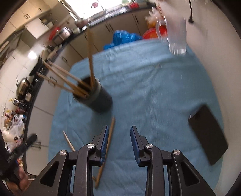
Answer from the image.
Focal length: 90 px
[request] I'd like the distance from the camera to the dark cylindrical holder at pixel (98,98). [cm]
[reply] 23.4 centimetres
[request] I want to know how far the point at (111,127) is from the camera. [cm]
[reply] 25.9 centimetres
[request] Can you estimate how far the point at (122,93) is from the dark cylindrical holder at pixel (98,98)? [cm]
[reply] 9.1 centimetres
[request] Please tell me the depth of the point at (69,67) as seen from the camera. [cm]
[reply] 120.1 centimetres
[request] Range to the point at (146,60)? [cm]
[reply] 31.4 centimetres
[request] What's the distance from my viewpoint to the point at (95,63)? [cm]
[reply] 44.3 centimetres
[request] Estimate depth: the point at (86,128). [cm]
[reply] 29.6 centimetres
[request] Let me know the depth of the point at (122,93). [cm]
[reply] 29.6 centimetres
